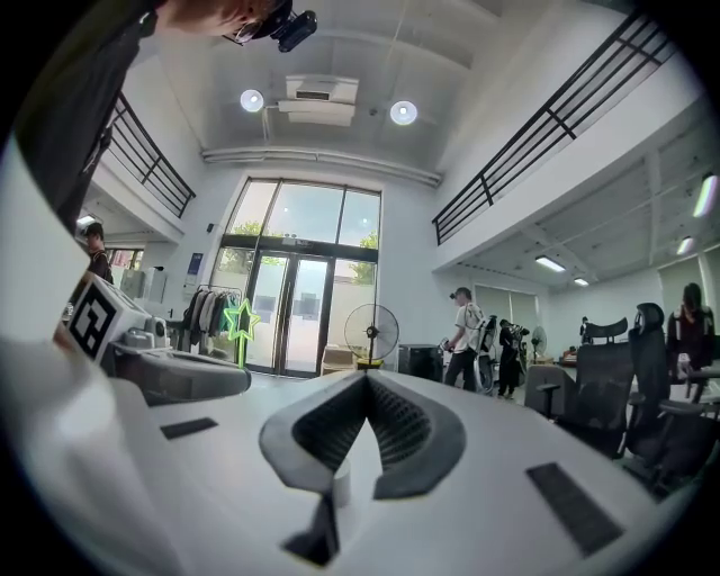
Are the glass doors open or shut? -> Shut
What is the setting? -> A large indoor workspace
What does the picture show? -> A fisheye view past a gripper's dark jaws into a bright, high-ceilinged room with several people, office chairs, a fan, a clothes rack and tall glass doors.
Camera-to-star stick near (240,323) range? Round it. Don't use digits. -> ten feet
